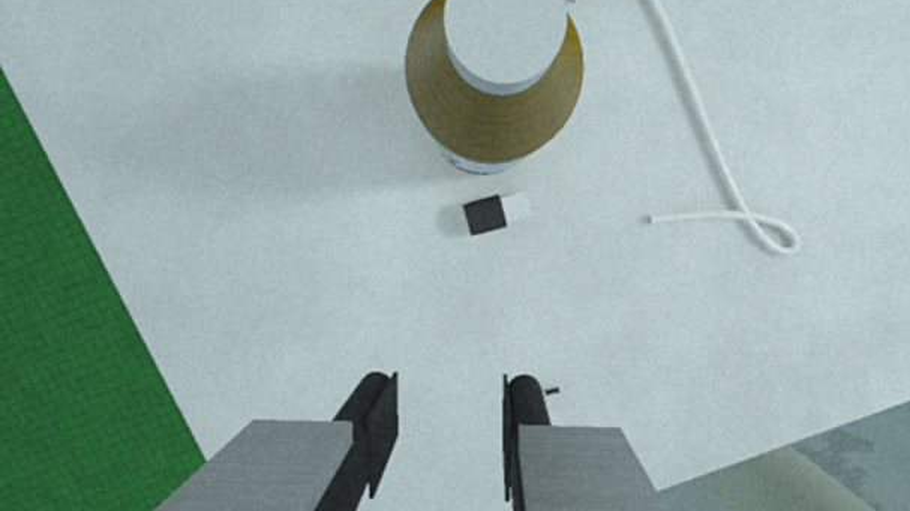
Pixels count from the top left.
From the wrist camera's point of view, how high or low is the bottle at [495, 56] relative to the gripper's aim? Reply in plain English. It's 8.9 cm up.
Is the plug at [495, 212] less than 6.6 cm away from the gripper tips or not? no
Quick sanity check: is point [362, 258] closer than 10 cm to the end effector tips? no
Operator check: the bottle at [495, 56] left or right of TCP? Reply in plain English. Right, judging by the image.
